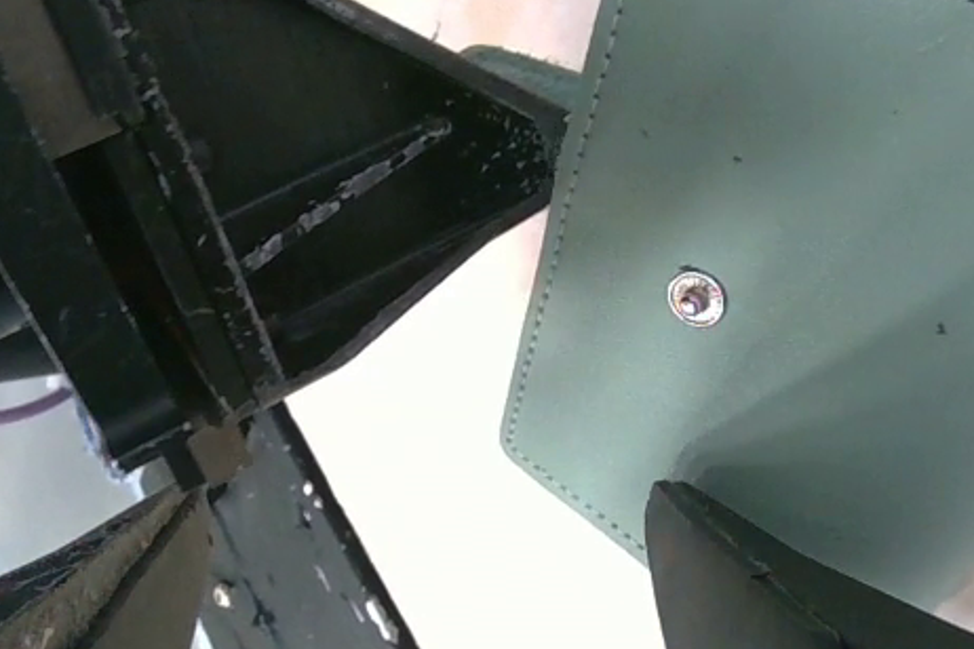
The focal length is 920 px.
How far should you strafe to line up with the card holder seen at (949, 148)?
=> Right 2.4 inches
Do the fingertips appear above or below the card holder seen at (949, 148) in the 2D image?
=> Below
